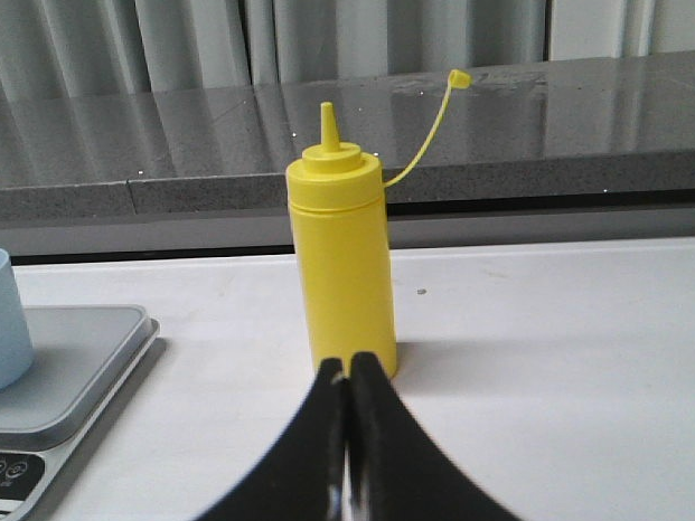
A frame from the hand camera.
Q1. Give me the range from the camera to the tether at <457, 77>. A rough figure will do.
A1. Approximately 13 inches

Q2. Tell me how far into the scene the bottle at <340, 266> sits, measured from the camera. A rough figure will do.
A2. Approximately 14 inches

Q3. does the camera sit more than 2 inches from the surface at <327, 494>
A3. Yep

Q4. How far is the surface at <338, 75> from where the picture was taken? A rough figure will do.
A4. Approximately 46 inches

Q5. Which is closer: the surface at <331, 234>, the surface at <330, 51>?
A5. The surface at <331, 234>

Q6. whats closer to the camera the surface at <617, 489> or the surface at <438, 48>
A6. The surface at <617, 489>

Q7. how far away is the surface at <133, 462> from the camera in this shot
A rough figure will do.
A7. Approximately 14 inches

